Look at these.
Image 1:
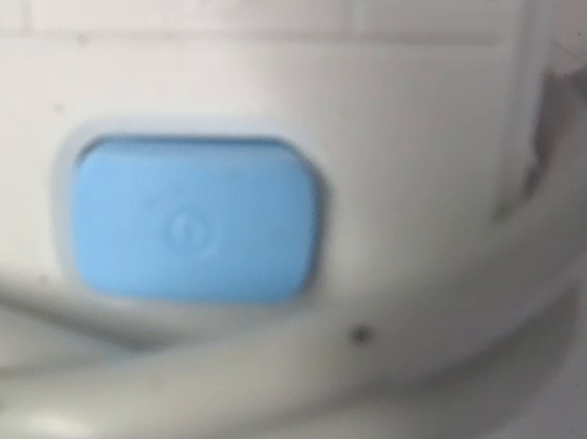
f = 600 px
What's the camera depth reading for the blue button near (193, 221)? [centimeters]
5
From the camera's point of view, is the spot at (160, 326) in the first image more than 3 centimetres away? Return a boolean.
true
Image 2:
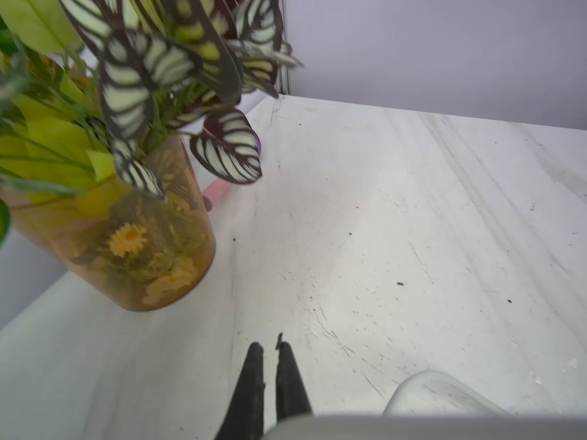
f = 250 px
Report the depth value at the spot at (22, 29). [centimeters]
10
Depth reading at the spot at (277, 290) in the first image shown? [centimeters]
6
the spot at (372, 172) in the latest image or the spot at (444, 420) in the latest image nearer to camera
spot at (444, 420) in the latest image
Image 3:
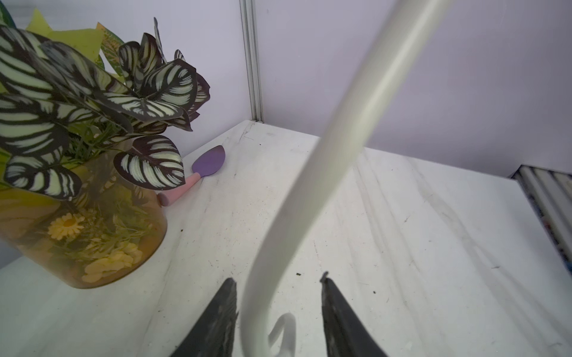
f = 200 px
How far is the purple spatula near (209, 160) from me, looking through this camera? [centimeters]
48
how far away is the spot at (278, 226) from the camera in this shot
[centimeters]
9
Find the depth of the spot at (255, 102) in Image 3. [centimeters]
73
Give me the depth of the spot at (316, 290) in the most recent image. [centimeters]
26
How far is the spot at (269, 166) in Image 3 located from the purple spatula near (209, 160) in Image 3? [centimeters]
15
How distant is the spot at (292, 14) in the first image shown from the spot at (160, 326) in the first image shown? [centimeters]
3
